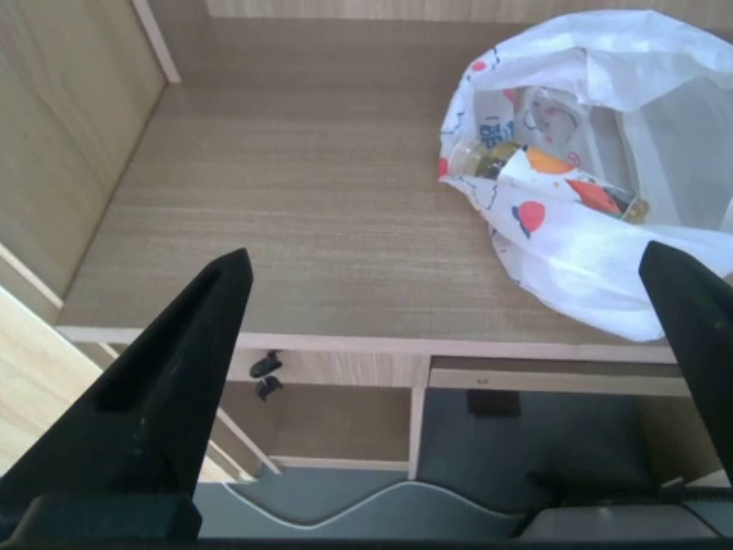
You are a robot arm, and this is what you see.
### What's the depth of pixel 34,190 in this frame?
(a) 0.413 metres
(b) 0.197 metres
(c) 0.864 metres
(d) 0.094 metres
(a)

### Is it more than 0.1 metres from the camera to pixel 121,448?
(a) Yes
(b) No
(b)

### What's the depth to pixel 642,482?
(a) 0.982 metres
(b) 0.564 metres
(a)

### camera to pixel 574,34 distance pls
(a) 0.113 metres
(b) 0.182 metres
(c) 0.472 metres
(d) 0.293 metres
(c)

